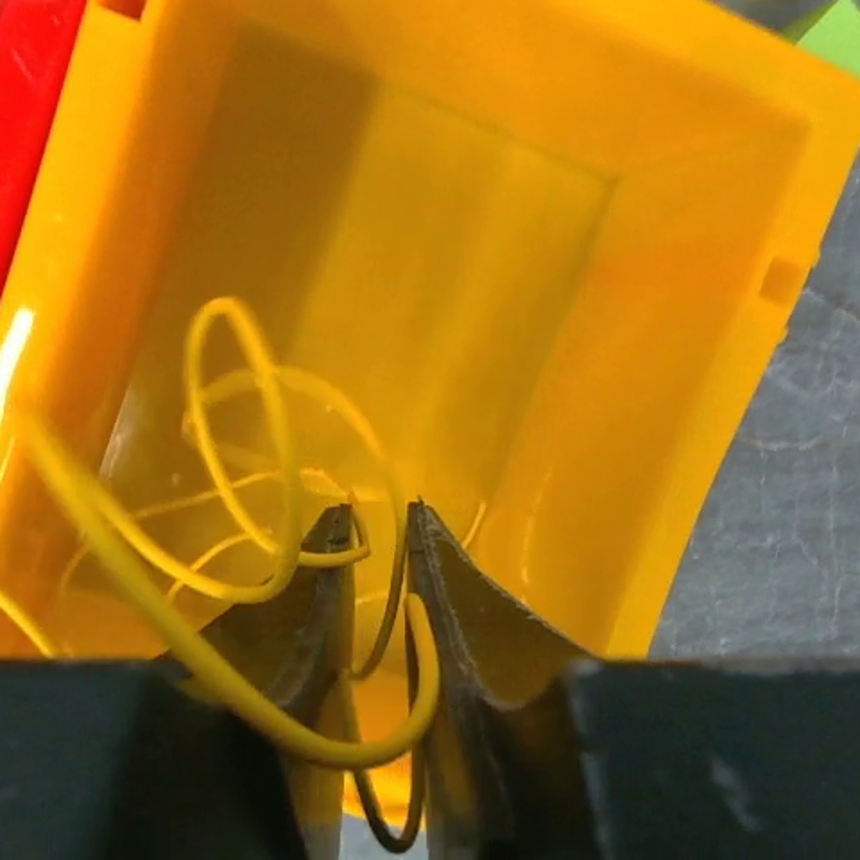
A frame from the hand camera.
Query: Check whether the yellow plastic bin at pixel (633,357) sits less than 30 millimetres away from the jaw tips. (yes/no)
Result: no
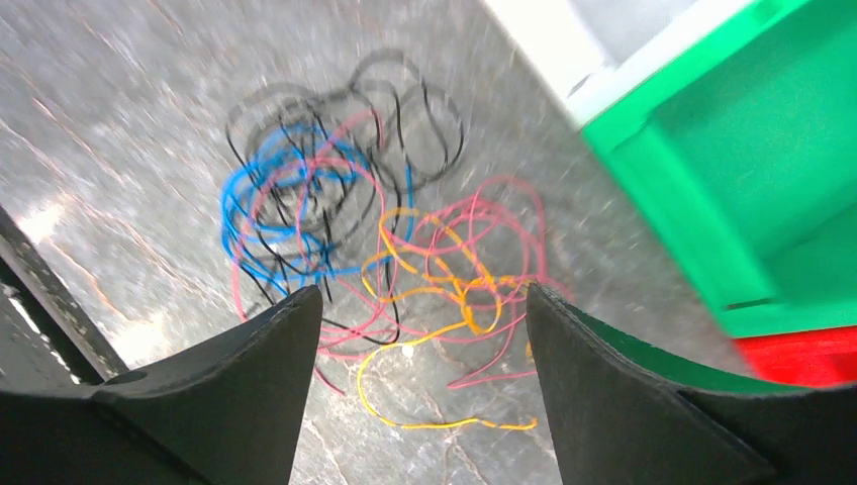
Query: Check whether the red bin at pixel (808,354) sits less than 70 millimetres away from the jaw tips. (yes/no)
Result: no
